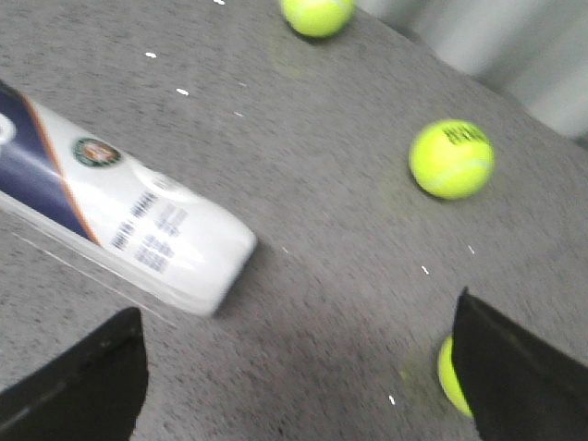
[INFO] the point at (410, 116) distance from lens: 45.7 centimetres
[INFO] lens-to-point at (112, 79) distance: 38.8 centimetres
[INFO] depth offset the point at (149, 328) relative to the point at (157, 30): -9.4 centimetres
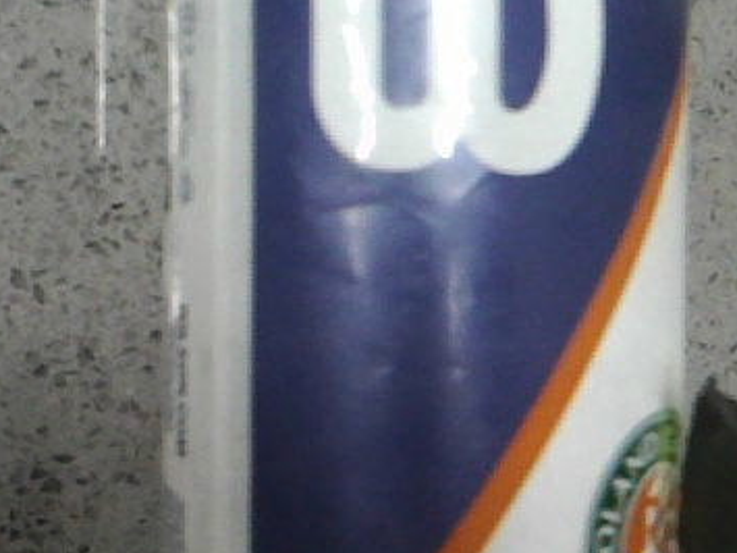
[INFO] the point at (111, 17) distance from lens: 16.5 centimetres
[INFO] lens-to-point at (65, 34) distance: 16.2 centimetres
